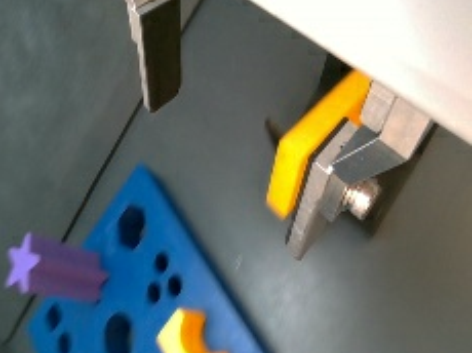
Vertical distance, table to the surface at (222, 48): 0.0 centimeters
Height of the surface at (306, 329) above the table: 0.0 centimeters
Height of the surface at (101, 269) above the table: 5.5 centimeters
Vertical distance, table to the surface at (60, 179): 3.6 centimeters
